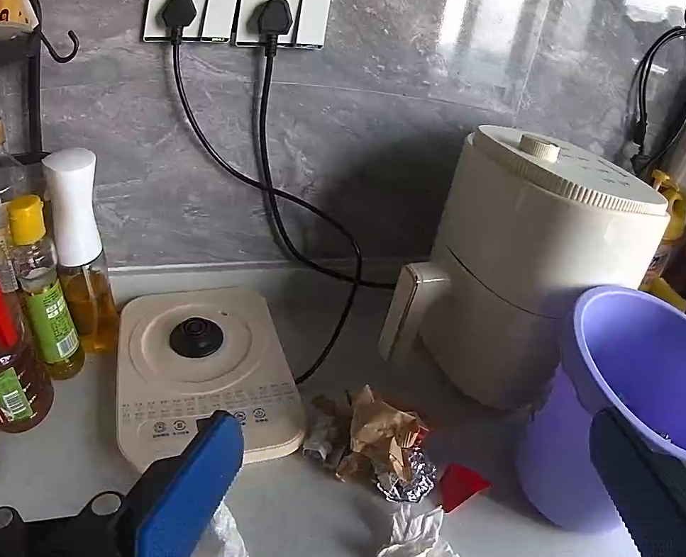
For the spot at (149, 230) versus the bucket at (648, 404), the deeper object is the spot at (149, 230).
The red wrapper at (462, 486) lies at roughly 0.334 meters from the camera.
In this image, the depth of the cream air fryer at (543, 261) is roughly 0.342 meters.
